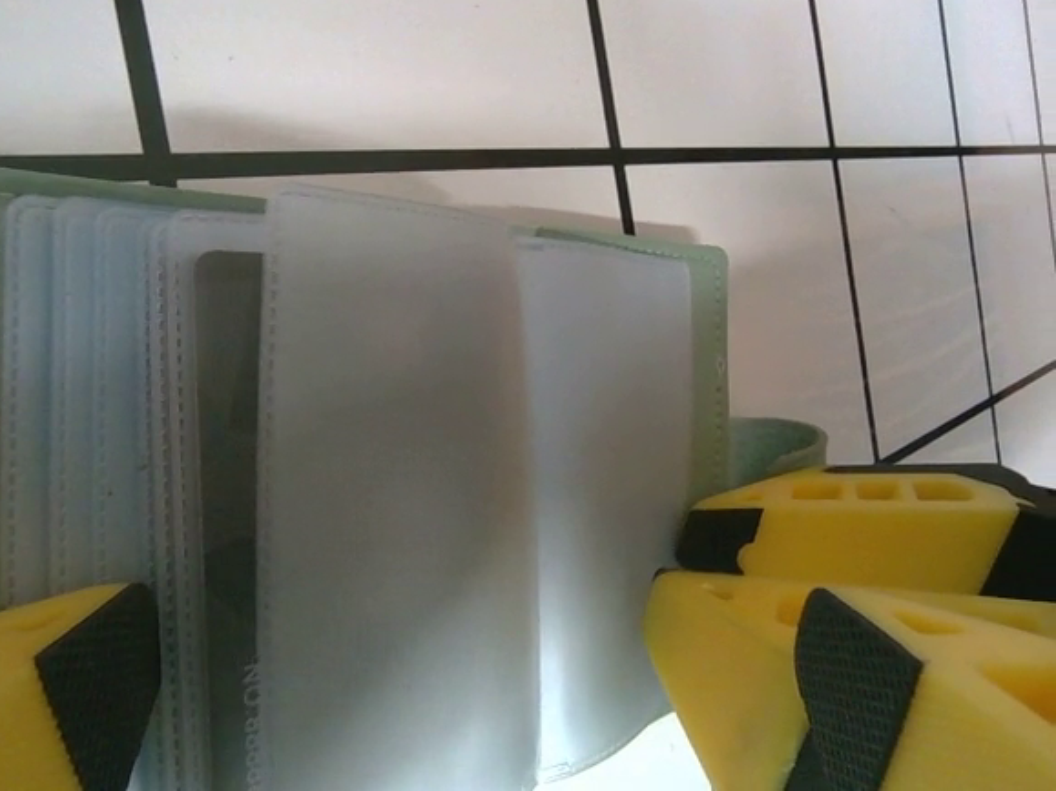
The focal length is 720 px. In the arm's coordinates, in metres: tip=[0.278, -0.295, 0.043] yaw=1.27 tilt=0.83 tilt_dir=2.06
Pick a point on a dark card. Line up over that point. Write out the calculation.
Dark card: at (227, 465)
Spot straight below the gripper: (427, 602)
Gap right in the image ~ -0.025 m
Gap up in the image ~ 0.019 m
Image right, in the arm's axes = (cos(yaw), sin(yaw)) = (cos(1.27), sin(1.27)) = (0.296, 0.955)
Image up, in the arm's axes = (-sin(yaw), cos(yaw)) = (-0.955, 0.296)
Move = gap right * image right + gap up * image up = -0.025 * (0.296, 0.955) + 0.019 * (-0.955, 0.296) = (-0.026, -0.018) m
New position = tip + move = (0.278, -0.295) + (-0.026, -0.018) = (0.252, -0.313) m
Distance to move = sqrt((-0.026)**2 + (-0.018)**2) = 0.032 m
Lined up to begin with (within 0.02 m)? 0.032 >= 0.02, so no
